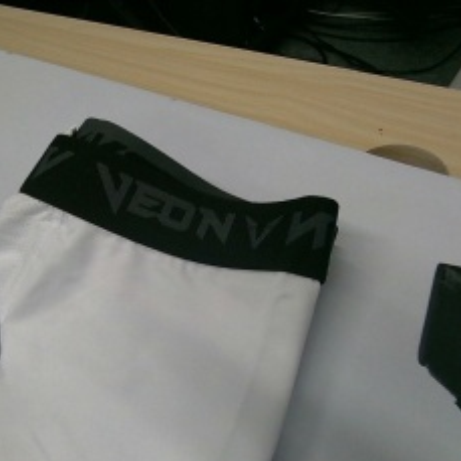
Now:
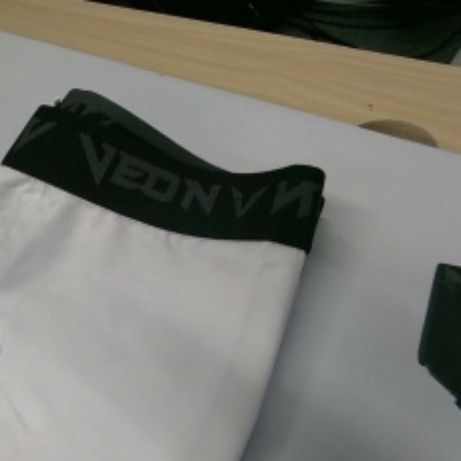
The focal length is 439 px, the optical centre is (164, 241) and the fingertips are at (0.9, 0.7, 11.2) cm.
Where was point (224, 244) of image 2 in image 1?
[240, 274]
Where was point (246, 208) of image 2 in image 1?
[261, 238]
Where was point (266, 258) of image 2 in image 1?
[282, 289]
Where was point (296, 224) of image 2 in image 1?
[311, 255]
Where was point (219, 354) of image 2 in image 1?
[239, 377]
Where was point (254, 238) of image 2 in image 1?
[270, 268]
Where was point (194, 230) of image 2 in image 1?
[210, 259]
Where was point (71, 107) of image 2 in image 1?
[88, 137]
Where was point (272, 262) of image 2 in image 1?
[288, 293]
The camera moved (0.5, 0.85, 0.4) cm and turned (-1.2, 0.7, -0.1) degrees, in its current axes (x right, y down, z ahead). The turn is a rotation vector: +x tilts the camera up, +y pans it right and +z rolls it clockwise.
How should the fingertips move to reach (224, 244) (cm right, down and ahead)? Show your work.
Same point in image 1: (240, 274)
Lens distortion: small
With the camera's turn undone = (240, 274) rotated by (1.2, -0.7, 0.1) degrees = (234, 265)
Shift in y = 265 − 244 = 21 px
Pixels from centre = 265 − 241 = 24 px
Depth = (focal length × move down − pixels from centre × move ahead) / shift = (439 × 0.85 − 24 × 0.4) / 21 = (373.15 − 9.6) / 21 = 363.55 / 21 = 17.3 cm
Right of the camera = (x − centre x) × depth / focal length = (224 − 164) × 17.3 / 439 = 2.4 cm
Down from the camera = (y − centre y) × depth / focal length = (244 − 241) × 17.3 / 439 = 0.1 cm
Offset = (right, down, depth) − fingertips = (2.4, 0.1, 17.3) − (0.9, 0.7, 11.2) = (1.5, -0.6, 6.1) cm
Would closing now pinch that exact spot? no
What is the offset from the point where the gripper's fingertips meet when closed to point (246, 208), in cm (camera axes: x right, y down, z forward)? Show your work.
Same point in image 1: (261, 238)
Lens distortion: small
With the camera's turn undone = (261, 238) rotated by (1.2, -0.7, 0.1) degrees = (255, 229)
Shift in y = 229 − 208 = 21 px
Pixels from centre = 229 − 241 = -12 px
Depth = (focal length × move down − pixels from centre × move ahead) / shift = (439 × 0.85 − (-12) × 0.4) / 21 = (373.15 − (-4.8)) / 21 = 377.95 / 21 = 18.0 cm
Right of the camera = (x − centre x) × depth / focal length = (246 − 164) × 18.0 / 439 = 3.4 cm
Down from the camera = (y − centre y) × depth / focal length = (208 − 241) × 18.0 / 439 = -1.4 cm
Offset = (right, down, depth) − fingertips = (3.4, -1.4, 18.0) − (0.9, 0.7, 11.2) = (2.5, -2.1, 6.8) cm
Would closing now pinch that exact spot? no
